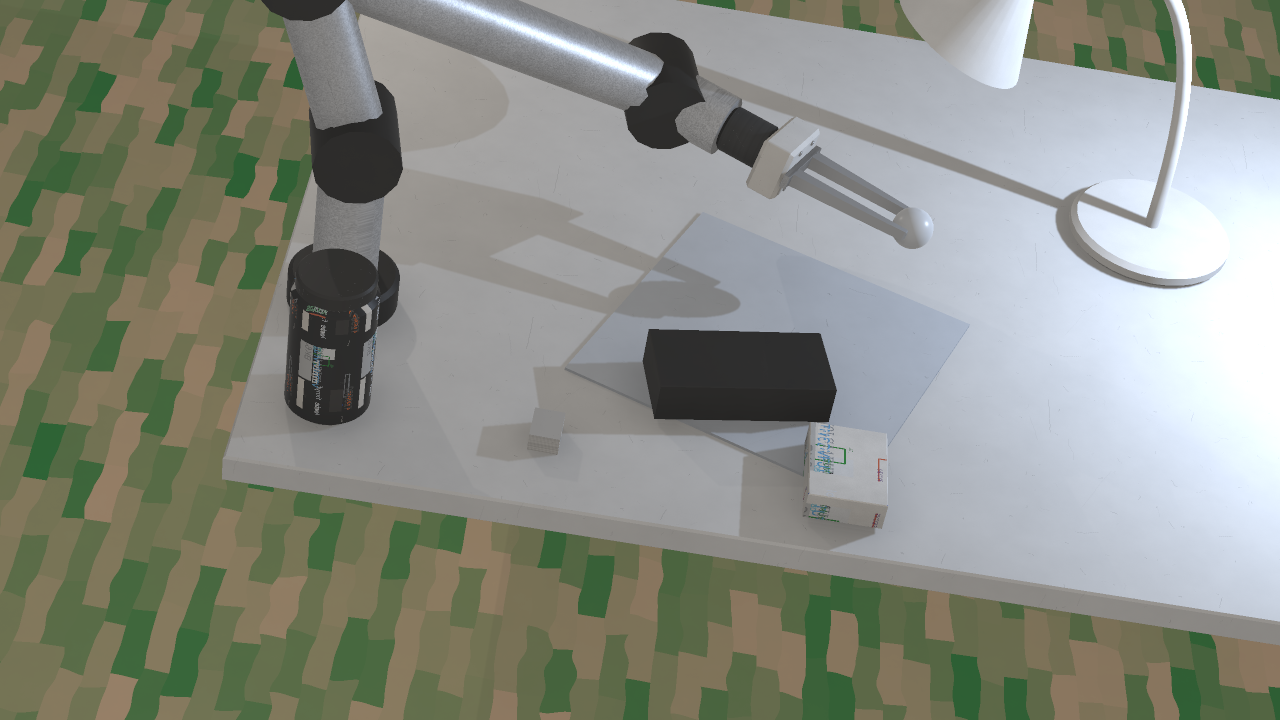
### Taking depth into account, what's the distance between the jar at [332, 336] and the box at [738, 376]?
Somewhere around 0.36 m.

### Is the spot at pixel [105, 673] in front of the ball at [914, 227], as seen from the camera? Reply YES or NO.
NO

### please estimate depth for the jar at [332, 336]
Close to 1.95 m.

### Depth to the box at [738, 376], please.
It's 2.08 m away.

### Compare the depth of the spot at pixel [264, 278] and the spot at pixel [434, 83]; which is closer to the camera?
The spot at pixel [434, 83] is in front.

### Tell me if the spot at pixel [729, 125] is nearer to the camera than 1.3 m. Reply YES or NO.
NO

